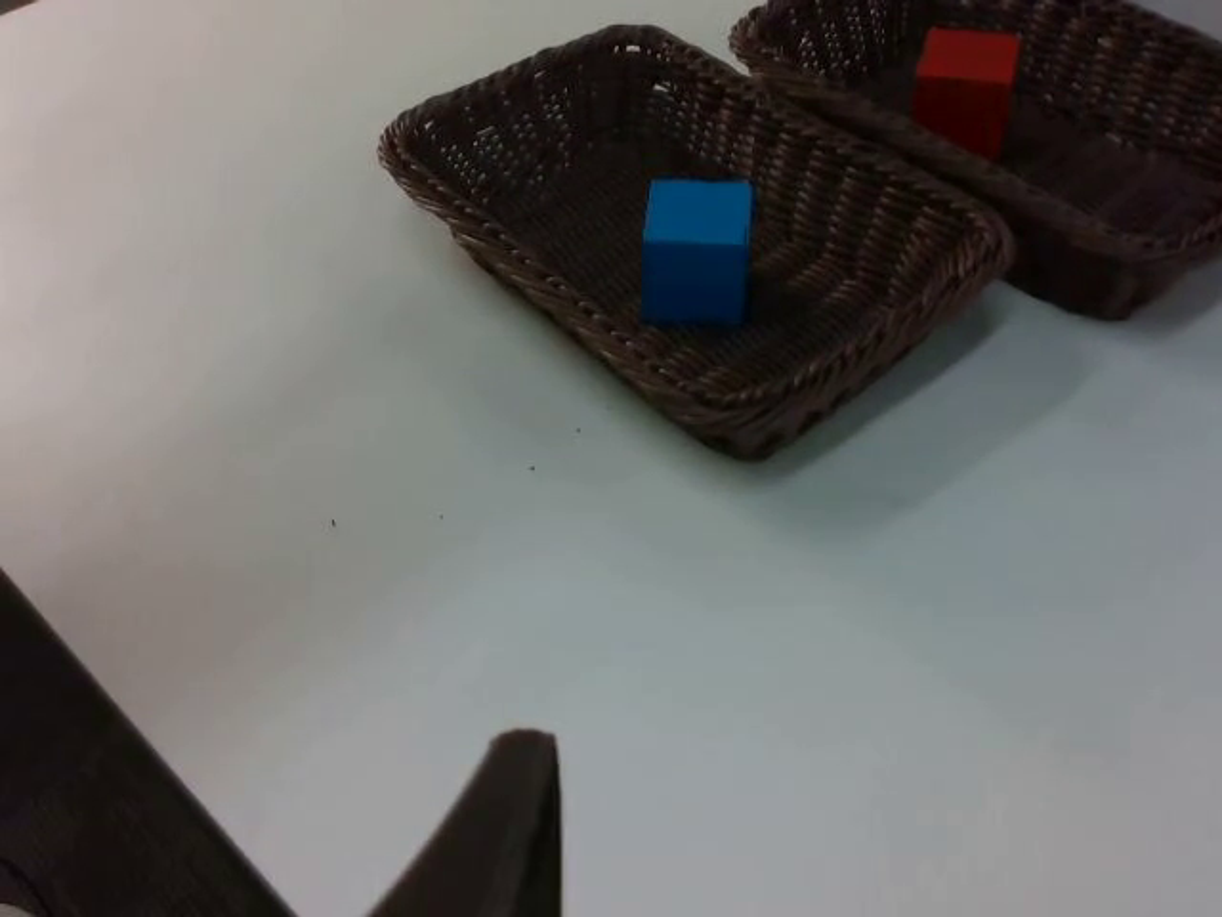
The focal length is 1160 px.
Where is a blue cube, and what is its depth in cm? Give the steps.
Pixel: (697, 220)
Edges: (694, 321), (699, 182)
Apparent size = sqrt((699 - 694)**2 + (321 - 182)**2) = 139 px
Real size ~ 6.7 cm
Depth = focal length * real size / apparent size = 1160 * 6.7 / 139 = 55.9 cm
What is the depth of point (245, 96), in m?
0.764
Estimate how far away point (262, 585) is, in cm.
49.6
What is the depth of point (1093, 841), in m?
0.407
